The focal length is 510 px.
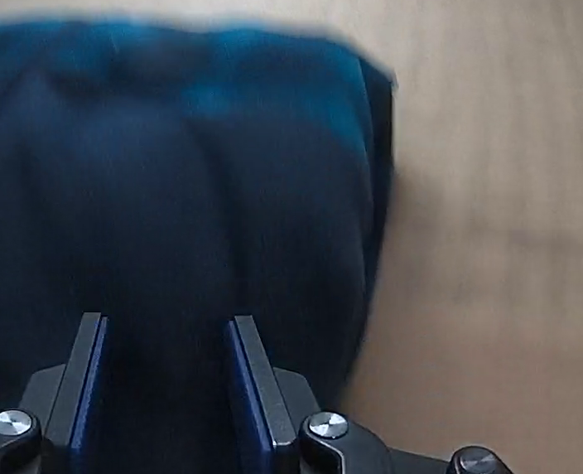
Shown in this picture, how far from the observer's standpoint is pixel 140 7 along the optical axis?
35.2 cm

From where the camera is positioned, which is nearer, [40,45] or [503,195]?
[40,45]

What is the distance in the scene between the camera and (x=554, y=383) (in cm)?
18.3

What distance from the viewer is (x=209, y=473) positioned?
4.76 inches

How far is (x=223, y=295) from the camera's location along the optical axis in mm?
132

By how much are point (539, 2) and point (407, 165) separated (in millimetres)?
205

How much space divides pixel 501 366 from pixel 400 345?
4.4 cm

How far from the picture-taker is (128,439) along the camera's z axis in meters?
0.12

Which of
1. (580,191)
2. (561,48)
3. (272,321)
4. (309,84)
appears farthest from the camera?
(561,48)

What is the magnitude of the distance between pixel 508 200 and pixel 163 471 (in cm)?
19.2

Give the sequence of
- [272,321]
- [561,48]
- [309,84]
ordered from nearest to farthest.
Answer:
[272,321] → [309,84] → [561,48]

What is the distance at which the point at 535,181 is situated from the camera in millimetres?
237

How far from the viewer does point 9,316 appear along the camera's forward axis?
5.09 inches

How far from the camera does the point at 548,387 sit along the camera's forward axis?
0.18 metres

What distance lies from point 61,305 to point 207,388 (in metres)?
0.05

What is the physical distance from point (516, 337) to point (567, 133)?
0.13 meters

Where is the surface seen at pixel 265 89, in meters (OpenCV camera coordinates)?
(-0.008, -0.050, 0.169)

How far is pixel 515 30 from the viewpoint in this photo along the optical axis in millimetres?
305

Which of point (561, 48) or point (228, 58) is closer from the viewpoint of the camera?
point (228, 58)

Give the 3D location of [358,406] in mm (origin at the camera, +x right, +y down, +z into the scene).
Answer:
(28, 63, 186)

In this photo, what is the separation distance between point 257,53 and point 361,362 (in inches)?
4.83

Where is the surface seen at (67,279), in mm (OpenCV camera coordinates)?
(-62, 13, 134)
